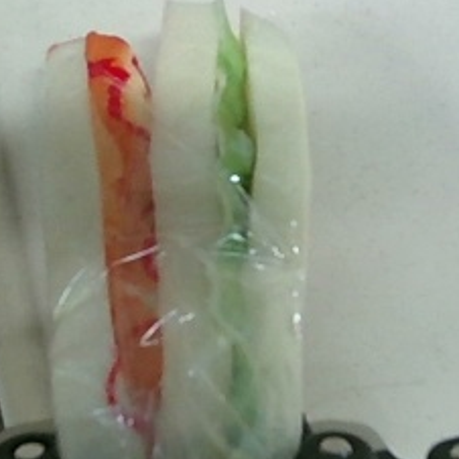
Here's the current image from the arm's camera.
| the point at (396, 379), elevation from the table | 0.0 cm |
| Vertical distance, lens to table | 21.0 cm |
